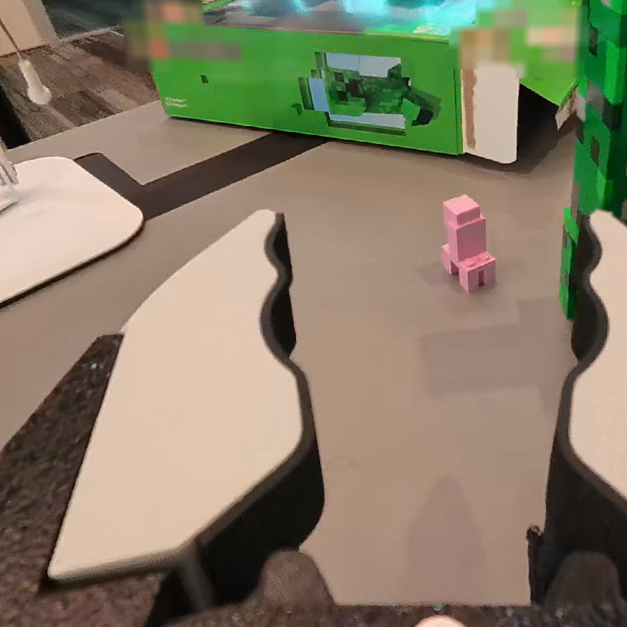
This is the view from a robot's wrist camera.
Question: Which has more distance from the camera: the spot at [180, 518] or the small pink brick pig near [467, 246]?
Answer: the small pink brick pig near [467, 246]

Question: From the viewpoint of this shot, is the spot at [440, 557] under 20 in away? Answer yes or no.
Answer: yes

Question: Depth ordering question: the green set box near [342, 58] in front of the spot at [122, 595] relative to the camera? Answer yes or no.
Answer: no

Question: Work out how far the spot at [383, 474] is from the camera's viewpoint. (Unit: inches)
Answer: 8.1 in

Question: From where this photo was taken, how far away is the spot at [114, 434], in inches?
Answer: 3.2 in

